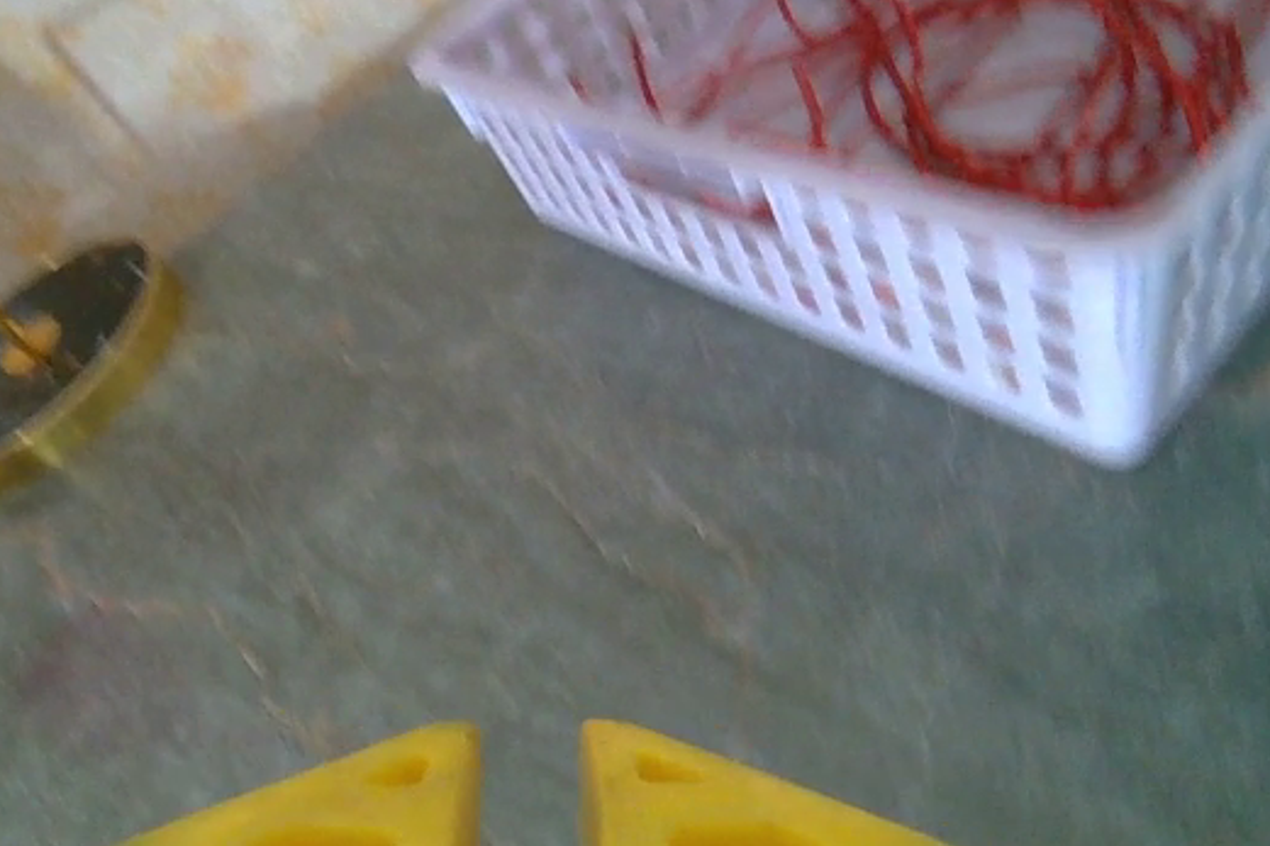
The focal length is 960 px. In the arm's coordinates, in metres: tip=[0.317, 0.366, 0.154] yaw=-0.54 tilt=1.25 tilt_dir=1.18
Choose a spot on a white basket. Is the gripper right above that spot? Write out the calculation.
White basket: pixel (1081, 332)
Spot straight below the gripper: below the image
Gap right in the image: about 0.087 m
Gap up in the image: about 0.104 m
Image right, in the arm's axes = (cos(yaw), sin(yaw)) = (cos(-0.54), sin(-0.54)) = (0.858, -0.514)
Image up, in the arm's axes = (-sin(yaw), cos(yaw)) = (0.514, 0.858)
Move = gap right * image right + gap up * image up = 0.087 * (0.858, -0.514) + 0.104 * (0.514, 0.858) = (0.128, 0.045) m
Goal = tip + move = (0.317, 0.366) + (0.128, 0.045) = (0.445, 0.411) m
Length of the move = sqrt(0.128^2 + 0.045^2) = 0.136 m
Lined up (within 0.02 m)? 0.136 >= 0.02, so no
